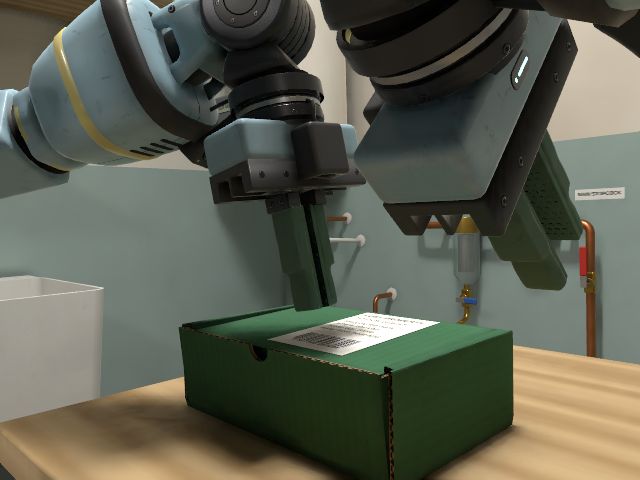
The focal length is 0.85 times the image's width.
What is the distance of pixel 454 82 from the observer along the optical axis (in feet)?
0.635

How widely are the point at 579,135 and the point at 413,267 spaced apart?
712 millimetres

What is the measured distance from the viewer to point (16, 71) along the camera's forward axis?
5.696ft

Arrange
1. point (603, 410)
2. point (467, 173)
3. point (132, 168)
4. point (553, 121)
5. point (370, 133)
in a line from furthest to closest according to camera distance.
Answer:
point (132, 168)
point (553, 121)
point (603, 410)
point (370, 133)
point (467, 173)

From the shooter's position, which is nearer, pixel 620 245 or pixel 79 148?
pixel 79 148

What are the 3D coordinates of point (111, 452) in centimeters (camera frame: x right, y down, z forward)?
(-14.3, 14.6, 37.8)

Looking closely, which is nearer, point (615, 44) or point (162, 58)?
point (162, 58)

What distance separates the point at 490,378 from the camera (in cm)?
38.0

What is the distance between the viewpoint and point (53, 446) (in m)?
0.391

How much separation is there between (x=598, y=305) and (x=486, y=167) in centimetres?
155.3

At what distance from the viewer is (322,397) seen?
0.339 metres

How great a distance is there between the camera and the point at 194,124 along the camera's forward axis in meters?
0.418

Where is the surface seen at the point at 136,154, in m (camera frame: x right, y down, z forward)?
(-0.145, -0.068, 0.435)

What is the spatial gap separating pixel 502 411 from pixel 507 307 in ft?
4.706

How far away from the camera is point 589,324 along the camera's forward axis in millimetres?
1492

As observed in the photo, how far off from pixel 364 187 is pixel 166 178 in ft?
2.503

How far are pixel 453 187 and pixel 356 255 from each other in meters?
2.007

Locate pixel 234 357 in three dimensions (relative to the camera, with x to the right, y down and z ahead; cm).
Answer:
(-6.3, 8.6, 40.3)

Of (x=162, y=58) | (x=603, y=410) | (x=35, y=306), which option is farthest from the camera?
(x=35, y=306)

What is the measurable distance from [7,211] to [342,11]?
1.824 m

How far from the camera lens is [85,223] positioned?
1.890 m

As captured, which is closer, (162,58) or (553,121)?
(162,58)

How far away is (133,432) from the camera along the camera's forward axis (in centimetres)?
41.3
